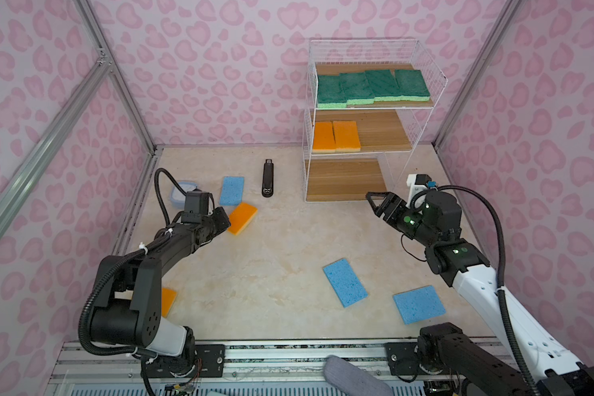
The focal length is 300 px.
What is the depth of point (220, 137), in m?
1.239
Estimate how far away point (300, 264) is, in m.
0.914
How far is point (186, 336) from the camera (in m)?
0.658
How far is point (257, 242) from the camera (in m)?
0.967
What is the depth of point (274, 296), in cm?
85.6
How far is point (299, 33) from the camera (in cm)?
92.8
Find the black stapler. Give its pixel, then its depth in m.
(267, 181), 1.074 m
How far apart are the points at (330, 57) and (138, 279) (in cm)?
82.5
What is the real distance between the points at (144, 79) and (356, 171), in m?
0.826
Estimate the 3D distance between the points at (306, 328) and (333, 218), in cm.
35.5
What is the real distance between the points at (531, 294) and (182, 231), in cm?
93.9
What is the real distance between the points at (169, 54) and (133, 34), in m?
0.114
